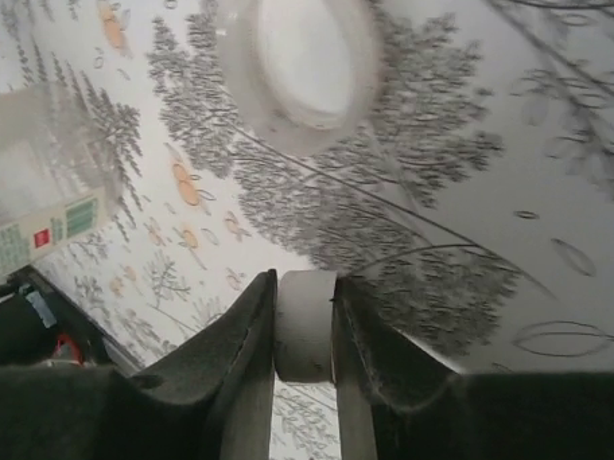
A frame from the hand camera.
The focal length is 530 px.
### Tell me how far into the scene the spot at (430, 378) sits, measured from the camera. Use cm.
7.8 centimetres

### what depth is the whitish cap located at (306, 330) at
Use cm.
13.6 centimetres

### Taking depth into account, what's the distance between the floral counter located at (578, 182) and the spot at (430, 378)? Use cm.
4.3 centimetres

### I want to know how far the whitish cap located at (306, 330) is from the spot at (62, 205). Use cm.
13.1 centimetres

### Is it the case that the spot at (423, 299) is closer to the camera than the spot at (466, 213)?
No

